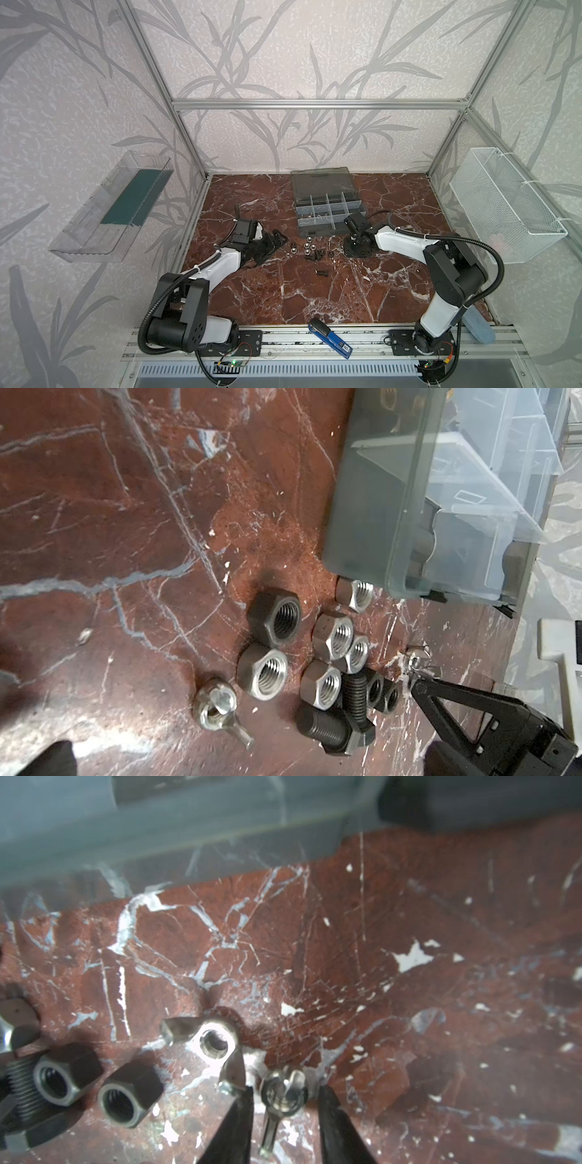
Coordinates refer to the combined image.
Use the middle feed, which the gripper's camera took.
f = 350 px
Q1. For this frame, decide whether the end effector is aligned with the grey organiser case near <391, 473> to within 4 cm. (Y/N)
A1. N

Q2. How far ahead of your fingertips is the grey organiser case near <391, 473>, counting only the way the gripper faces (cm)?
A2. 9.8

